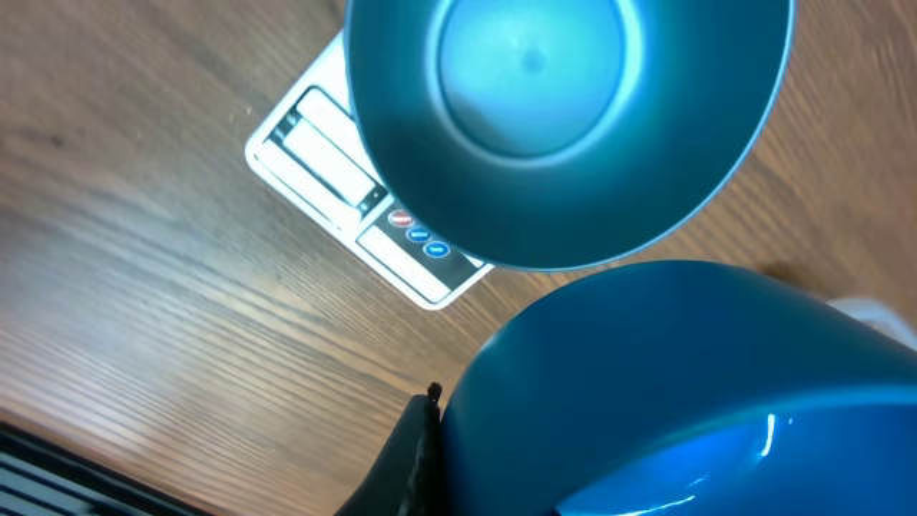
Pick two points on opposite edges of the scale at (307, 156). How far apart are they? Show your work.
Real span ≈ 15.4 cm
Edges: (289, 91), (432, 309)
Span in the image = √((432 − 289)² + (309 − 91)²) = 261 px
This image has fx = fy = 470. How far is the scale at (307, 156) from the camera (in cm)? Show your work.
Distance from the camera = focal length × real span ÷ span in the image = 470 × 15.4 ÷ 261 = 27.7 cm
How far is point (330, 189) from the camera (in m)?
0.266
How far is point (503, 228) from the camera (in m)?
0.222
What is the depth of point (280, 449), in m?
0.359
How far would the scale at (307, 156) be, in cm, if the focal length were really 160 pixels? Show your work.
Distance from the camera = focal length × real span ÷ span in the image = 160 × 15.4 ÷ 261 = 9.4 cm
